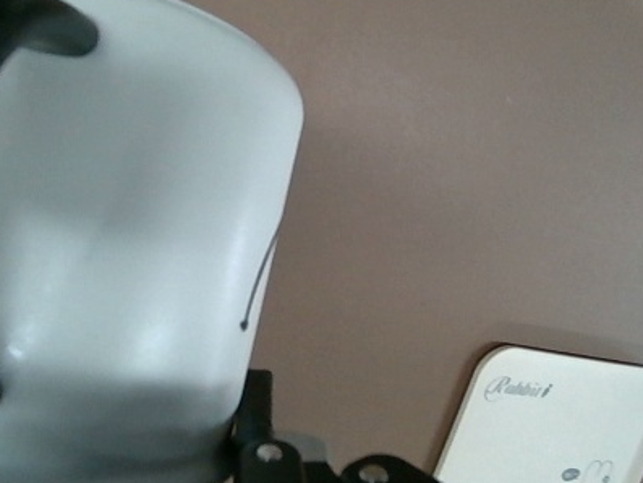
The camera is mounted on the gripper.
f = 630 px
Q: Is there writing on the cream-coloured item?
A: Yes, in its corner.
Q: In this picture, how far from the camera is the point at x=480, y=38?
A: It's roughly 505 millimeters from the lens.
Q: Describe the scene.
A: A large, smooth, pale grey-white object with rounded edges fills the left side of the view, with black parts around it. Behind it is a plain brownish surface. In the bottom right corner is part of a flat, cream-coloured item with rounded corners and some printed writing and drawings.
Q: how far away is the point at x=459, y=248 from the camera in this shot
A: Approximately 567 millimeters.
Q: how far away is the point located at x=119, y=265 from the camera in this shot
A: Roughly 103 millimeters from the viewpoint.
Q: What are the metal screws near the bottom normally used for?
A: Fastening parts together
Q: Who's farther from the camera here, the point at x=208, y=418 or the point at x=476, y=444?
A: The point at x=476, y=444 is the farther one.
